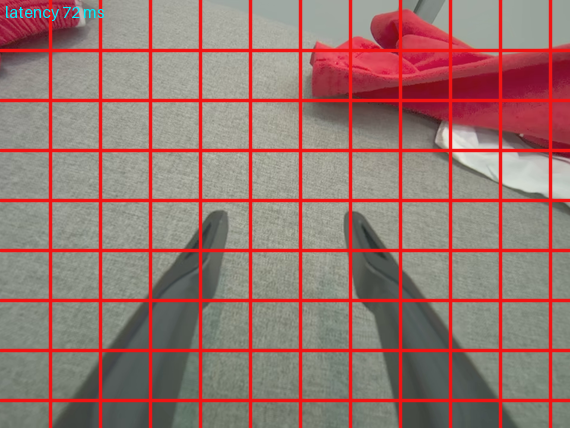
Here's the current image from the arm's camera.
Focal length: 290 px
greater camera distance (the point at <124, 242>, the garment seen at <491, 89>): The garment seen at <491, 89>
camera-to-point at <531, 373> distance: 13.0 centimeters
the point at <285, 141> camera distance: 17.7 centimeters
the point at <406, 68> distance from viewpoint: 21.2 centimeters
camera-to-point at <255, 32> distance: 26.9 centimeters
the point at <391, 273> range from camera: 7.8 centimeters
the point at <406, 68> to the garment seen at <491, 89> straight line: 6.1 centimeters
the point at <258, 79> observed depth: 21.2 centimeters
